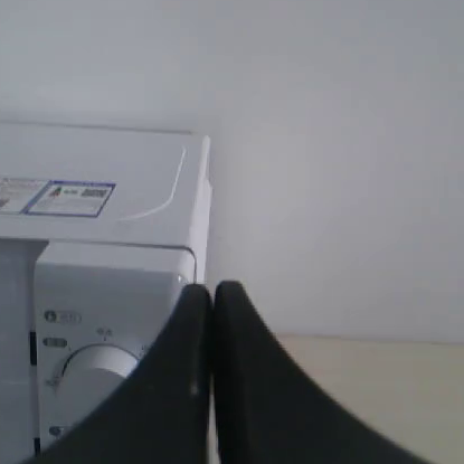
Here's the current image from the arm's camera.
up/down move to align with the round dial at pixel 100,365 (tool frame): down: 117 mm
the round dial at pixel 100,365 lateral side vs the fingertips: left
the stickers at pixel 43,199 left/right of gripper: left
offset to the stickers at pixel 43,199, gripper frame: left: 108 mm, down: 69 mm, forward: 232 mm
